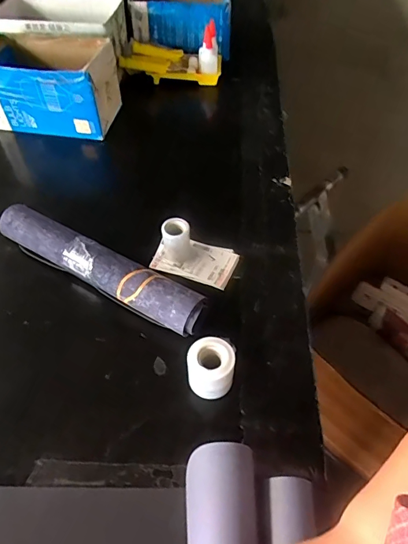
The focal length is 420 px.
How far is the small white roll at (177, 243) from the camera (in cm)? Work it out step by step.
Opposite edges: (175, 217), (176, 263)
Physical span ≈ 8.0 cm
Apparent span = √((176 - 175)² + (263 - 217)²) = 46 px
Depth = focal length × physical span / apparent span = 420 × 8.0 / 46 = 73.0 cm
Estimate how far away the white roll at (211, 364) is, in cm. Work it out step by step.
Opposite edges: (210, 336), (210, 400)
Physical span ≈ 8.7 cm
Apparent span = 400 - 336 = 64 px
Depth = focal length × physical span / apparent span = 420 × 8.7 / 64 = 57.1 cm
